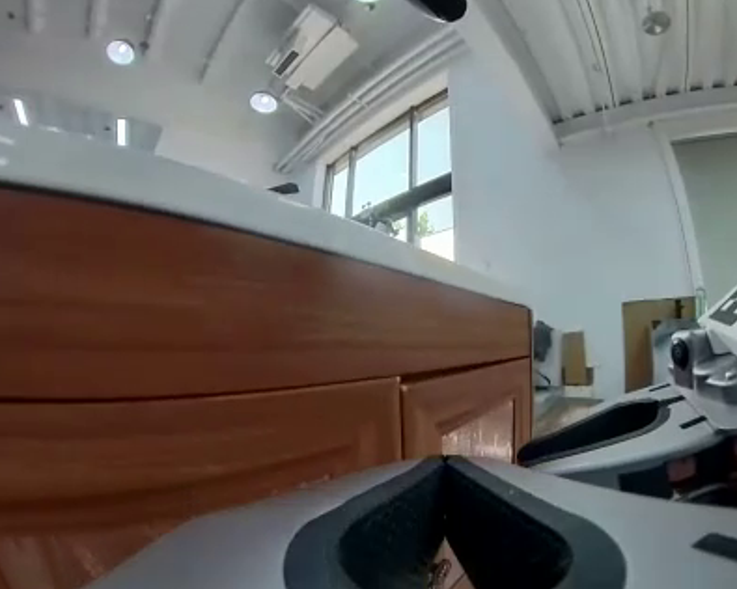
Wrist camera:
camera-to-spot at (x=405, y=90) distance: 495 centimetres
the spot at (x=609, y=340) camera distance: 204 centimetres
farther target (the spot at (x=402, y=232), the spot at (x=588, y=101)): the spot at (x=402, y=232)
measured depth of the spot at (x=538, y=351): 229 centimetres
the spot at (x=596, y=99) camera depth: 206 centimetres
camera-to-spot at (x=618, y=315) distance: 200 centimetres
